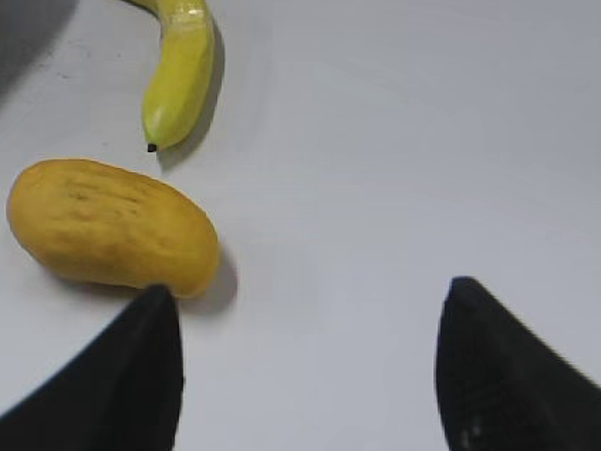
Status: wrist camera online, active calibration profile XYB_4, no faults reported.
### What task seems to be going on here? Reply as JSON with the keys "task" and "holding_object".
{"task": "approaching or picking up fruit-like items from a surface", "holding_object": false}

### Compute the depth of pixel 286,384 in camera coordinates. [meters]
0.341

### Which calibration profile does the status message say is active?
The active calibration profile is XYB_4.

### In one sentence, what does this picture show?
Two dark gripper fingers reach over a plain whitish surface with a banana and a plump, oblong yellow-orange item on the left.

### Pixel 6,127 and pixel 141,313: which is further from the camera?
pixel 6,127

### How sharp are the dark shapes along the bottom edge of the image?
Blurry and out of focus

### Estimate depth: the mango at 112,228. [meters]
0.335

